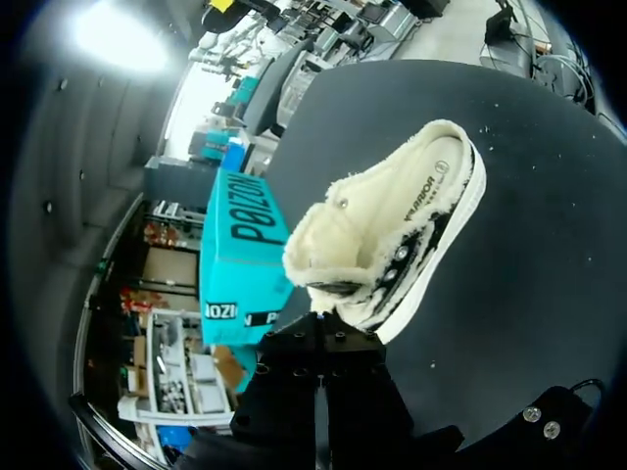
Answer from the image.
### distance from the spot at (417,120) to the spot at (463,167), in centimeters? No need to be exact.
13 cm

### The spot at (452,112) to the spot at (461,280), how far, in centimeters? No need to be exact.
19 cm

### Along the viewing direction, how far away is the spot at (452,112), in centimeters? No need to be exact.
17 cm

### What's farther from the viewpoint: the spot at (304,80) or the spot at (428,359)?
The spot at (304,80)

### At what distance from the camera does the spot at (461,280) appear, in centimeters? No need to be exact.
15 cm

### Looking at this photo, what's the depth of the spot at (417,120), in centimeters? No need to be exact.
21 cm

